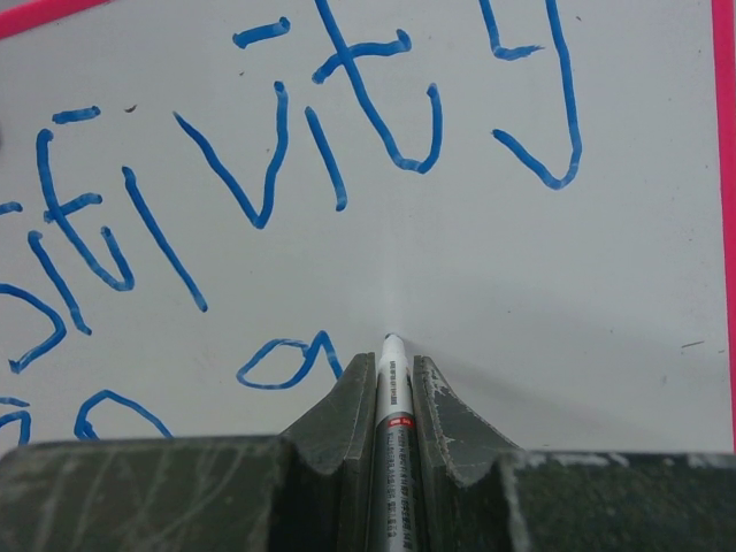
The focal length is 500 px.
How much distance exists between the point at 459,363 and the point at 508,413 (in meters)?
0.030

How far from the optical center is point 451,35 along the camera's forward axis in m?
0.143

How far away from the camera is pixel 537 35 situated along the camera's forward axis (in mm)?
140

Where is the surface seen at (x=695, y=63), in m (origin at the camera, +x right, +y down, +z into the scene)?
(0.096, -0.063, 0.140)

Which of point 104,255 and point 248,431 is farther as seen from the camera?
point 248,431

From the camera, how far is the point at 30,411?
199mm

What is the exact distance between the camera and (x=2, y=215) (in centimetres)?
17.1

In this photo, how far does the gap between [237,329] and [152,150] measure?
65 mm

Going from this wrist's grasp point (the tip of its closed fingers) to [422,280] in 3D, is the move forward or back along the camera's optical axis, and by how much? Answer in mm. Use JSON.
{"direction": "forward", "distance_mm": 23}

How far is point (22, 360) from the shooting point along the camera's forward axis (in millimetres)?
190

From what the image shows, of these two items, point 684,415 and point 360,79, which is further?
point 684,415

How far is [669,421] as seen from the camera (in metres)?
0.186

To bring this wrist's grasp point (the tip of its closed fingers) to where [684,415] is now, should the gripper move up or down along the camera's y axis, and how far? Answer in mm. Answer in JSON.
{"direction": "down", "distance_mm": 27}

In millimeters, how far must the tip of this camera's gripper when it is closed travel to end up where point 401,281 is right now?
36

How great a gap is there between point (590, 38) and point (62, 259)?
182 millimetres

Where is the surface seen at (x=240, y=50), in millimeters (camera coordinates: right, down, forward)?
(-37, -66, 149)

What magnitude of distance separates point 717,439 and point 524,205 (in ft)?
0.425

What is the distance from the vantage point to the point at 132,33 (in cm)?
14.9

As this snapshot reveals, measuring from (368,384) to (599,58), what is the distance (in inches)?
4.52

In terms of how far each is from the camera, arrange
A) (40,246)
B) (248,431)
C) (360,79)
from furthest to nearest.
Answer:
1. (248,431)
2. (40,246)
3. (360,79)

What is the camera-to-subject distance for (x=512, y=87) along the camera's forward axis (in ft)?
0.480

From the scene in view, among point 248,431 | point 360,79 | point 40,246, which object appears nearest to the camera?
point 360,79

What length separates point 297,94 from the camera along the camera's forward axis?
0.500ft

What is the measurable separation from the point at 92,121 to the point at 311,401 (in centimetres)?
11.9

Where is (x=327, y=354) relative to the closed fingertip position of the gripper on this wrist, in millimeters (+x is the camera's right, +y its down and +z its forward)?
(-23, 1, 36)

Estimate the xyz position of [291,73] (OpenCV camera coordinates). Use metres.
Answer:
(-0.022, -0.060, 0.150)

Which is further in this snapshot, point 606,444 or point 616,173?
point 606,444
